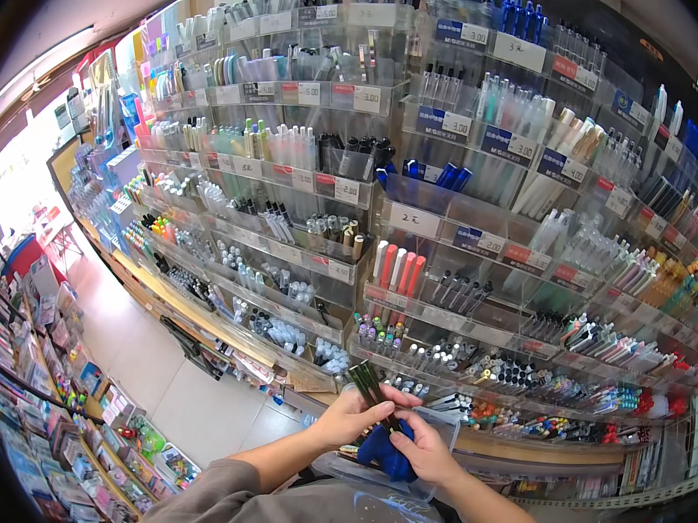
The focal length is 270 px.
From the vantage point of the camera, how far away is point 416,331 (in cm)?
38.9

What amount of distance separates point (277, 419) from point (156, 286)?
101.3cm

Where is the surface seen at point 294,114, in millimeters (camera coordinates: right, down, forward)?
(-73, -190, 306)

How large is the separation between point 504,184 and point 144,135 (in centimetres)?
68.1

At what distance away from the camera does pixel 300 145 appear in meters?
0.279

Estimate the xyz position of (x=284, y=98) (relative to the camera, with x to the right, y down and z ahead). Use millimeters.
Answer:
(-83, -202, 282)

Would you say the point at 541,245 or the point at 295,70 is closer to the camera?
the point at 541,245

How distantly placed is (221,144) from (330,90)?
7.37 inches

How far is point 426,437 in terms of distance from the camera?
0.876 feet

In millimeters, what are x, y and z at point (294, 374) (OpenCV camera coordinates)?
(-118, 238, 527)

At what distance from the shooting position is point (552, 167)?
20.0 centimetres

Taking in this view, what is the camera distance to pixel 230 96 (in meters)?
0.308

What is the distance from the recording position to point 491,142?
8.65 inches

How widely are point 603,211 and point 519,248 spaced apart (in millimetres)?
135

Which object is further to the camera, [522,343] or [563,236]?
[522,343]

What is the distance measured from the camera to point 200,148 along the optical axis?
0.362 metres

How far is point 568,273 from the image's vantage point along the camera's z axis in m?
0.226

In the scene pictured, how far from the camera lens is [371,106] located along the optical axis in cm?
25.0

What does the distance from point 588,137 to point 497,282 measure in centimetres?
21.3

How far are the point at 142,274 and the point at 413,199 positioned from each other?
3.153 ft
